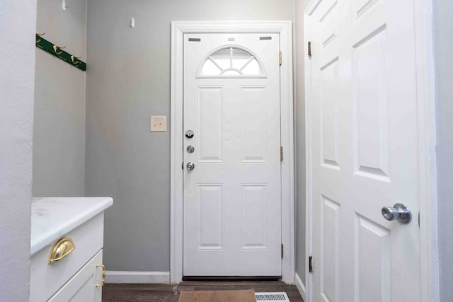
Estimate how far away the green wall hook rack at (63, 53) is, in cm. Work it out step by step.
Edge pixels: (35, 38), (86, 70)
True size ≈ 41.8 cm
Apparent size = √((86 − 35)² + (70 − 38)²) = 60 px
Focal length ≈ 210 px
Depth = focal length × true size ÷ apparent size = 210 × 41.8 ÷ 60 = 146.3 cm
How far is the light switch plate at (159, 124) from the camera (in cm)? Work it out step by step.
Edge pixels: (149, 123), (167, 123)
True size ≈ 14.2 cm
Apparent size = 167 − 149 = 18 px
Depth = focal length × true size ÷ apparent size = 210 × 14.2 ÷ 18 = 165.7 cm
